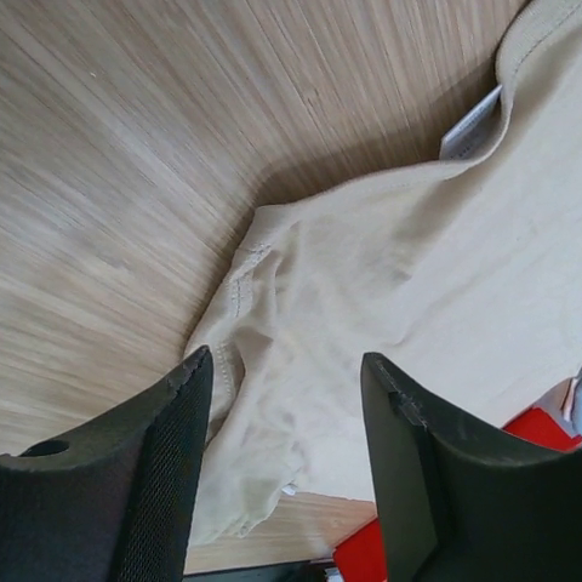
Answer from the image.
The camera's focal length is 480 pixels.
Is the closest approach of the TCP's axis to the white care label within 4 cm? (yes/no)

No

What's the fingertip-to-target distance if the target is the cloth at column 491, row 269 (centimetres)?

Around 21.2 cm

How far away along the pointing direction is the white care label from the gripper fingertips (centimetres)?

Around 10.7 cm

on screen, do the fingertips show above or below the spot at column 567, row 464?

Above

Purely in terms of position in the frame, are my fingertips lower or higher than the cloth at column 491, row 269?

Lower

